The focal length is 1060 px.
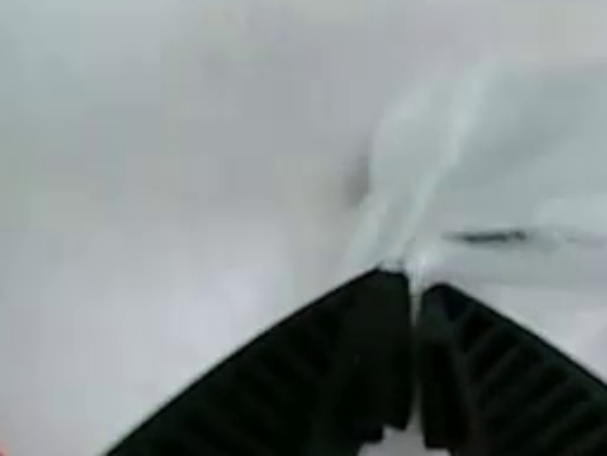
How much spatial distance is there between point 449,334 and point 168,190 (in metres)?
0.137

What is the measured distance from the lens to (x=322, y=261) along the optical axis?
241 millimetres

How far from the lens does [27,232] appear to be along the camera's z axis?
261 millimetres

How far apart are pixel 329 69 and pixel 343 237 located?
1.48 inches

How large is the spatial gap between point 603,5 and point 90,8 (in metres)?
0.117

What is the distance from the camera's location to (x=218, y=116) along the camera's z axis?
9.69 inches

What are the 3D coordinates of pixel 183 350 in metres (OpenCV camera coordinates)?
(-0.027, 0.028, 0.251)

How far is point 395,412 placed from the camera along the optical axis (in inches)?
5.02

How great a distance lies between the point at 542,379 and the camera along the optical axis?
0.112 meters

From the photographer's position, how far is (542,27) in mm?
225

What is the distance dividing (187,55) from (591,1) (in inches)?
3.62

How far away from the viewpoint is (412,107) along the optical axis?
0.761ft

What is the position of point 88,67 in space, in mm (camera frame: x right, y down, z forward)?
(-49, -37, 255)

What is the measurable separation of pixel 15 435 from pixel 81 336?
0.092 ft

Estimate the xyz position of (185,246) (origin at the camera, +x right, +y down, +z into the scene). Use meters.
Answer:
(-0.026, 0.004, 0.250)

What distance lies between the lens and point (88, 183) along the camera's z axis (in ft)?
0.839

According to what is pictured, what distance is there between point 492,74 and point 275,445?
14.2cm

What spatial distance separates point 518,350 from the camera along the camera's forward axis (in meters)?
0.117
